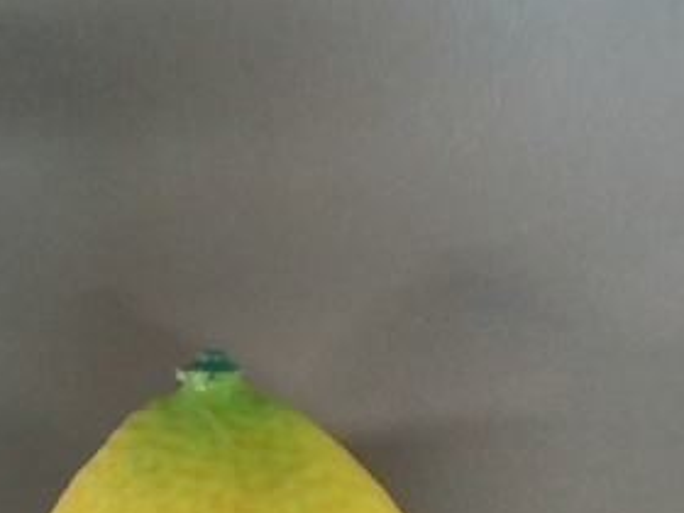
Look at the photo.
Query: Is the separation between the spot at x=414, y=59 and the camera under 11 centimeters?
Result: no
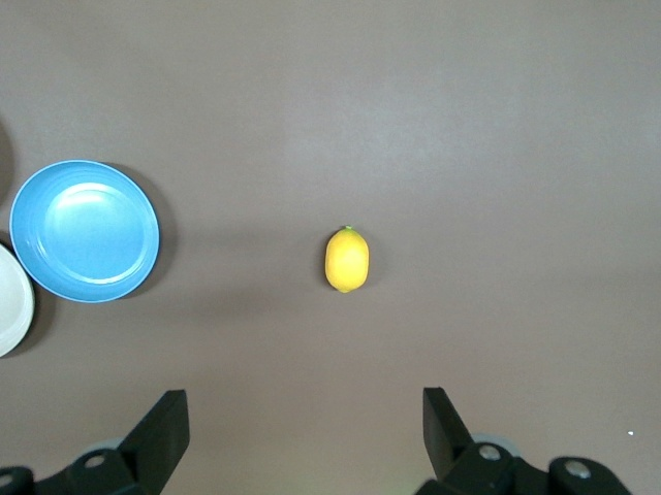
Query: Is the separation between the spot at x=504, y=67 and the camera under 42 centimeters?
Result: no
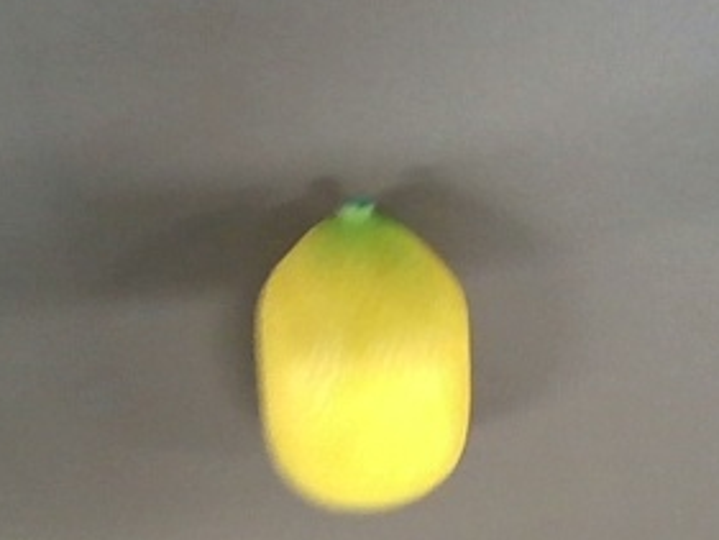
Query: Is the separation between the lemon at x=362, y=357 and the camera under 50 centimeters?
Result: yes
